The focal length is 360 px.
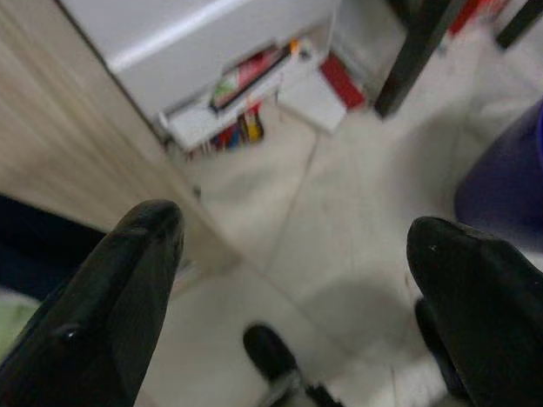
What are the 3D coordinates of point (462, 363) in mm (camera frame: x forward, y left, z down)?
(77, -42, 35)

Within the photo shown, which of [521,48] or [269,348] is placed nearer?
[269,348]

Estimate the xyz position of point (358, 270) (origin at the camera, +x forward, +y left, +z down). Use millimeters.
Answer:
(706, -173, 135)

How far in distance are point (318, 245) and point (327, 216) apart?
6.3cm

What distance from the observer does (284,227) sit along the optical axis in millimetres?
726

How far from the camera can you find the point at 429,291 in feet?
0.30

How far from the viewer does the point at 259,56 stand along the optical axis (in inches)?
27.82

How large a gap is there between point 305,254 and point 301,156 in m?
0.21

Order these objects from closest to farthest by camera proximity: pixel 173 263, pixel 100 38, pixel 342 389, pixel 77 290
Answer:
pixel 77 290 < pixel 173 263 < pixel 100 38 < pixel 342 389

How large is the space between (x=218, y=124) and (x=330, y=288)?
1.302 ft

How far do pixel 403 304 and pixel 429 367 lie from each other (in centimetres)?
12.3

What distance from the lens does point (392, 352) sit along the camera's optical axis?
26.37 inches

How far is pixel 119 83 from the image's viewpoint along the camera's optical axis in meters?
0.48

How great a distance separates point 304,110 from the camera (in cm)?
76.0

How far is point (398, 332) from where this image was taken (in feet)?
2.21

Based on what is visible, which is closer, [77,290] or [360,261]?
[77,290]

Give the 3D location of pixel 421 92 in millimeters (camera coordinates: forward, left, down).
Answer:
(797, -341, -252)

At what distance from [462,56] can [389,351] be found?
68.6 centimetres

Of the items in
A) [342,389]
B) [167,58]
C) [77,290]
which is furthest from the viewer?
[342,389]

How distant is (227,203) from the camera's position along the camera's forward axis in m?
0.73

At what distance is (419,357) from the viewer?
66.7 cm

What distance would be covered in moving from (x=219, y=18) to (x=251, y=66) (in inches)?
8.56

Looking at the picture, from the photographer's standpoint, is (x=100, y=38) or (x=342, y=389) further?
(x=342, y=389)
